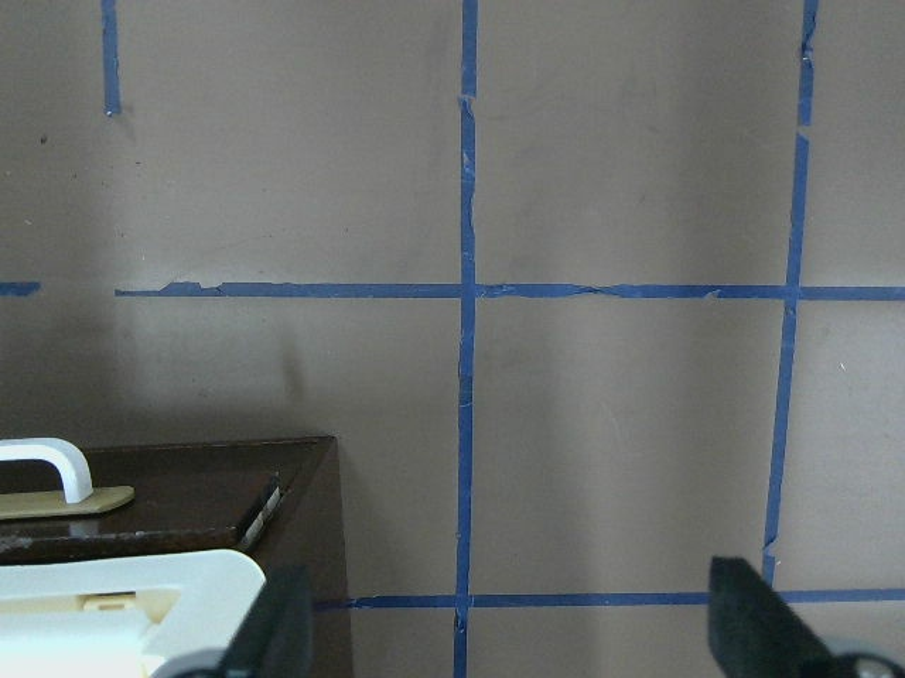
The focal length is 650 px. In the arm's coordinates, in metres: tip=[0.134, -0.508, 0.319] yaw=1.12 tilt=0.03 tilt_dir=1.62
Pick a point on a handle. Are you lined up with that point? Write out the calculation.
Handle: at (54, 451)
Spot straight below the gripper: (462, 383)
Offset right in the image ≈ -0.227 m
Offset up in the image ≈ -0.015 m
Image right, in the arm's axes = (cos(yaw), sin(yaw)) = (cos(1.12), sin(1.12)) = (0.436, 0.900)
Image up, in the arm's axes = (-sin(yaw), cos(yaw)) = (-0.900, 0.436)
Move = offset right · image right + offset up · image up = -0.227 · (0.436, 0.900) + (-0.015) · (-0.900, 0.436) = (-0.085, -0.211) m
Target = tip + move = (0.134, -0.508) + (-0.085, -0.211) = (0.049, -0.719) m
Distance to move = √((-0.085)² + (-0.211)²) = 0.227 m
Lined up (within 0.02 m)? 0.227 ≥ 0.02, so no
